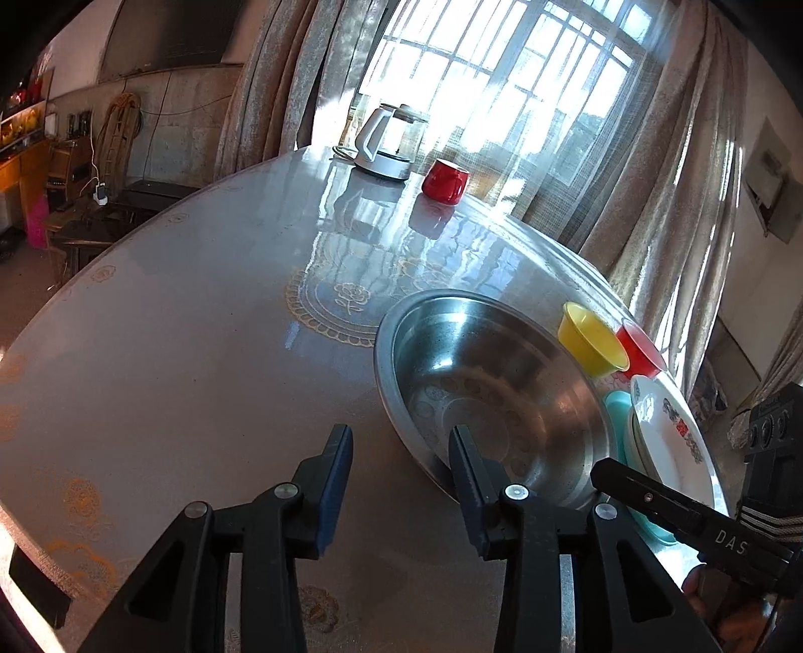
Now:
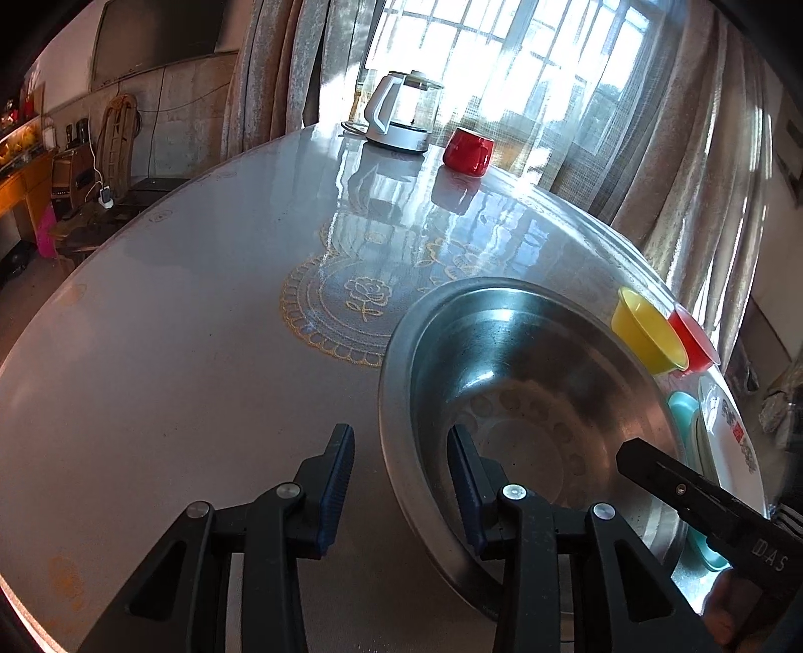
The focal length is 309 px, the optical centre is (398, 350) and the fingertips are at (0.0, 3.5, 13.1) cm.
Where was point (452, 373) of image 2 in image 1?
[420, 359]
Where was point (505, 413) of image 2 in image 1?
[466, 393]
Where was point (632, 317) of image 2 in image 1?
[575, 328]
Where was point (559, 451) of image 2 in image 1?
[508, 429]
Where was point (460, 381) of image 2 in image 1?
[427, 364]
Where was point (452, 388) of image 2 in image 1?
[421, 368]
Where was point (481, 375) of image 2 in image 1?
[443, 362]
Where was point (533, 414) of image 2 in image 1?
[490, 399]
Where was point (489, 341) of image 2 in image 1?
[449, 337]
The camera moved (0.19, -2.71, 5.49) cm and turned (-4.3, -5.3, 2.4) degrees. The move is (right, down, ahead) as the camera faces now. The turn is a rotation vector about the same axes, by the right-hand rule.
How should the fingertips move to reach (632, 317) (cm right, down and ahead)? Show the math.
In image 1: (575, 328)
Lens distortion: too large to triangulate
Depth ≈ 22.9 cm
Right of the camera ≈ 22.1 cm
Down from the camera ≈ -3.1 cm
Offset = (right, down, depth) − fingertips = (22.1, -3.1, 22.9) − (0.0, 3.5, 13.1) = (22.1, -6.6, 9.8) cm
If I closed now, would that point be between the fingertips? no
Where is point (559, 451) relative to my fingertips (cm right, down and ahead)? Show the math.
In image 1: (508, 429)
Lens distortion: too large to triangulate
Depth ≈ 15.0 cm
Right of the camera ≈ 9.1 cm
Down from the camera ≈ 5.7 cm
Offset = (right, down, depth) − fingertips = (9.1, 5.7, 15.0) − (0.0, 3.5, 13.1) = (9.1, 2.2, 1.9) cm
If I closed now, would that point be between the fingertips? no
